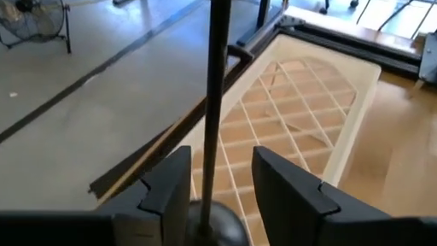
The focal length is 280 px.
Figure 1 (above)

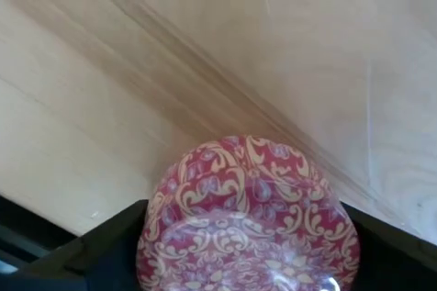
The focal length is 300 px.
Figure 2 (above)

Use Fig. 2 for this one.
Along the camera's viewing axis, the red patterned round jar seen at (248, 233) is 0.080 m out.
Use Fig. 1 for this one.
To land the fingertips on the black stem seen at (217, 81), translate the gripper 0.003 m left, 0.033 m up and 0.007 m back.
